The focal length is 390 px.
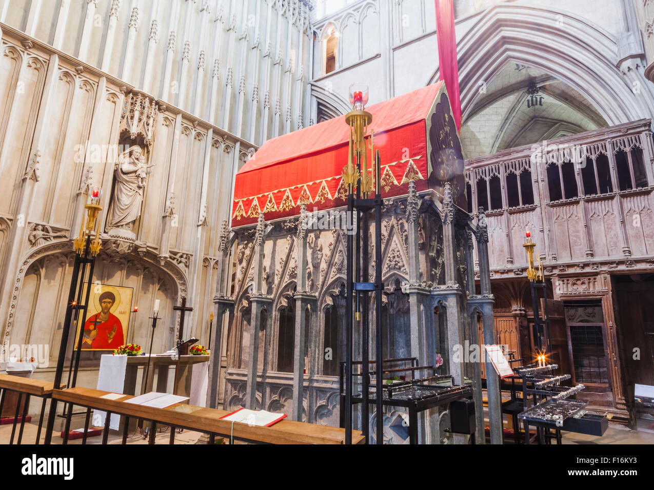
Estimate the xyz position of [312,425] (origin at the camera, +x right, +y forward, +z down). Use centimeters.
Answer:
(-7, 205, 94)

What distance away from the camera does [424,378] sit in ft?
10.9

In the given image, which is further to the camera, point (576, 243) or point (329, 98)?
point (329, 98)

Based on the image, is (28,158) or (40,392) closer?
(40,392)

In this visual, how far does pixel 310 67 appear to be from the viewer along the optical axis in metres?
15.1

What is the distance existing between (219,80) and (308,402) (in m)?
10.4

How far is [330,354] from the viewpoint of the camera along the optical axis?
5058 millimetres

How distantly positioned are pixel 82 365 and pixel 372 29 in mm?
13606

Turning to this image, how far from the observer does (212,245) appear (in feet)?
34.9

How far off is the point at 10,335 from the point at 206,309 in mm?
3982

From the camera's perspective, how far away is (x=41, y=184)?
7870 millimetres

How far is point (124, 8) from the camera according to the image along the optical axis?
988 centimetres

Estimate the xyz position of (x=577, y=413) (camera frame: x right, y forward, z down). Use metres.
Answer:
(1.97, 3.08, 1.33)

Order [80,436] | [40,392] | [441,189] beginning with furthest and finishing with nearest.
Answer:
[80,436] → [441,189] → [40,392]

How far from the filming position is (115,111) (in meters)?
9.16

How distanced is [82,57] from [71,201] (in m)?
3.32

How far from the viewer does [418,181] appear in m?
4.35

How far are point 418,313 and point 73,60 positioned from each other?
9.28 meters

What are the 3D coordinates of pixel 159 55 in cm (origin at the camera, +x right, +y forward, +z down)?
(-442, 1042, -501)

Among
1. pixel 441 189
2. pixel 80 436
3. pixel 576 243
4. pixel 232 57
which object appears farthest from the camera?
pixel 232 57

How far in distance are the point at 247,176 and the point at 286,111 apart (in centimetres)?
854

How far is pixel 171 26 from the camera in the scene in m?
10.6

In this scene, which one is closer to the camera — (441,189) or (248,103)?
(441,189)
